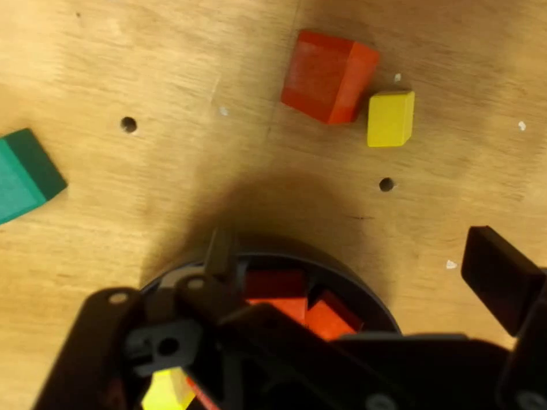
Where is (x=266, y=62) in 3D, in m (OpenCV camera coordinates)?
(-0.004, -0.079, 0.236)

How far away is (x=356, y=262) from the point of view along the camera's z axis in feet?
0.93

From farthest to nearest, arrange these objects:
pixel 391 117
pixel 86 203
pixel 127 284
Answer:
pixel 127 284
pixel 86 203
pixel 391 117

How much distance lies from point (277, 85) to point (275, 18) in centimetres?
3.5

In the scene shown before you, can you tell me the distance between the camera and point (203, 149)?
253mm

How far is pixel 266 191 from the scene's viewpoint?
0.862 feet

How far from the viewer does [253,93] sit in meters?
0.24

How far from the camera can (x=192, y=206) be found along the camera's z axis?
0.871ft

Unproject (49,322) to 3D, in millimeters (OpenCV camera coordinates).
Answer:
(-154, 81, 293)

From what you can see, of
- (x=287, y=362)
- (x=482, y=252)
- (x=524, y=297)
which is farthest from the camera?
(x=482, y=252)

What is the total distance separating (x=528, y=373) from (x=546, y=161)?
0.759 feet

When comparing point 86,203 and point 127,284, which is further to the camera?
point 127,284

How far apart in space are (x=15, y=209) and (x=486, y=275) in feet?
0.77

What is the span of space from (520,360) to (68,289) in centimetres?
27.7

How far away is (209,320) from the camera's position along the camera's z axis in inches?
3.86

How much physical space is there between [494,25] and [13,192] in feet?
0.91

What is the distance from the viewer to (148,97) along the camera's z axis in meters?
0.24

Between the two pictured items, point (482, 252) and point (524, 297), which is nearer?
point (524, 297)

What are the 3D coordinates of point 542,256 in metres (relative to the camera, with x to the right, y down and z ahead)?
(0.182, 0.035, 0.284)

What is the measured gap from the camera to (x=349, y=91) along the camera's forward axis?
214 mm

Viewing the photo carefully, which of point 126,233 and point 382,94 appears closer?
point 382,94

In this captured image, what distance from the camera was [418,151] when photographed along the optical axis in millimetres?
256

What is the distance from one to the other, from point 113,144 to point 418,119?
7.09 inches
